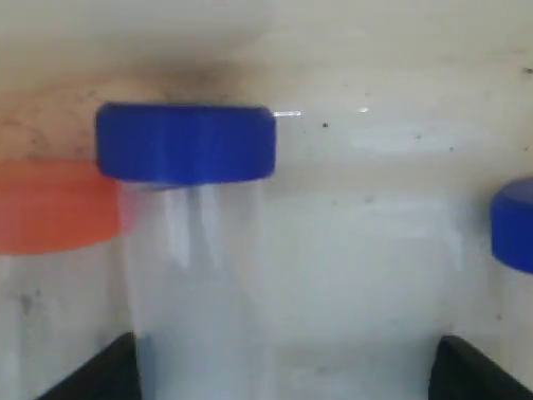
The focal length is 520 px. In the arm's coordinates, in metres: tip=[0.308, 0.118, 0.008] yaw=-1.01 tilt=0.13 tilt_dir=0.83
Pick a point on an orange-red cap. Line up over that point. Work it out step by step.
Orange-red cap: at (33, 206)
Where the gripper would land: (293, 357)
Gap right in the picture ~ -0.047 m
Gap up in the picture ~ 0.040 m
Picture right, in the arm's axes = (cos(yaw), sin(yaw)) = (cos(-1.01), sin(-1.01)) = (0.532, -0.847)
Picture up, in the arm's axes = (-sin(yaw), cos(yaw)) = (0.847, 0.532)
Move = gap right * picture right + gap up * picture up = -0.047 * (0.532, -0.847) + 0.040 * (0.847, 0.532) = (0.009, 0.061) m
Target = tip + move = (0.308, 0.118) + (0.009, 0.061) = (0.317, 0.179) m
Distance to move = sqrt(0.009**2 + 0.061**2) = 0.062 m
Lined up before the move (within 0.02 m)? 0.062 >= 0.02, so no
